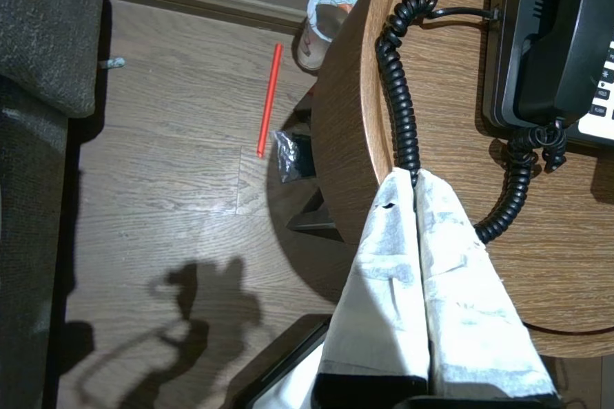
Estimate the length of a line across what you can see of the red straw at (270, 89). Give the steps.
Actual size ≈ 24.0 cm
Endpoints: (259, 157), (279, 43)
Size in pixels = √((279 − 259)² + (157 − 43)²) = 116 px
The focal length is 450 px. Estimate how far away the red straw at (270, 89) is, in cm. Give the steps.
Distance from the camera = focal length × actual size / size in pixels = 450 × 24.0 / 116 = 93.1 cm
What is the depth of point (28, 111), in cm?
51.2
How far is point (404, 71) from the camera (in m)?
0.314
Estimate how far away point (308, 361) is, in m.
0.643
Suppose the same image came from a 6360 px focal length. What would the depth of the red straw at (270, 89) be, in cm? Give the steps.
Distance from the camera = focal length × actual size / size in pixels = 6360 × 24.0 / 116 = 1315.9 cm
